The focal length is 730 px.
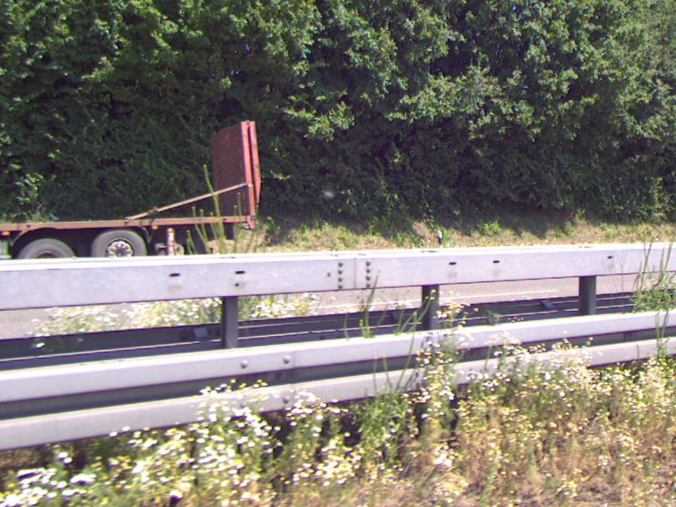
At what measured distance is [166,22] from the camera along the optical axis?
23.3m

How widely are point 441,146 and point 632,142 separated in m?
13.1

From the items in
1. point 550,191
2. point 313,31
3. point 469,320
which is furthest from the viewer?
point 550,191

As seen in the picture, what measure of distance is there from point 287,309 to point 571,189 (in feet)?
106

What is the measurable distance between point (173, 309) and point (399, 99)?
2348cm

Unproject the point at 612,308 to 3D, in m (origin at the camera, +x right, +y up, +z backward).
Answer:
(2.06, -0.39, -5.38)

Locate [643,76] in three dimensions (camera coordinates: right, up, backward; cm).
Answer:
(1439, 793, -3294)

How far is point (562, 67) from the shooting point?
97.7ft

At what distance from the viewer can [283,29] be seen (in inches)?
959

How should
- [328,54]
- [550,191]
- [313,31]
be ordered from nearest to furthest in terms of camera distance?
[313,31] < [328,54] < [550,191]

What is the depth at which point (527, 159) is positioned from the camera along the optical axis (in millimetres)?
32428

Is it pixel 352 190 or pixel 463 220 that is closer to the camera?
pixel 352 190

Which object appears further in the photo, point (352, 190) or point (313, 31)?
point (352, 190)

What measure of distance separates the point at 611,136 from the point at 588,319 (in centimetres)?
3194

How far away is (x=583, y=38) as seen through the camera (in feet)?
99.8

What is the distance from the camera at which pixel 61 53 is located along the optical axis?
23062mm

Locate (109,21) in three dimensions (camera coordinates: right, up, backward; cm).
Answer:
(-714, 700, -2299)

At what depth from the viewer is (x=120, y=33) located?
77.5 feet

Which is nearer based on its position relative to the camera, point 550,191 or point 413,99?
point 413,99

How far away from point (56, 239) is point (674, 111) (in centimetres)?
2925

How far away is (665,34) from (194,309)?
35.5 metres

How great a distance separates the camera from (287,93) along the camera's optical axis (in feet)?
104

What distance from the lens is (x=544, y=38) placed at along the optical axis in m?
29.5
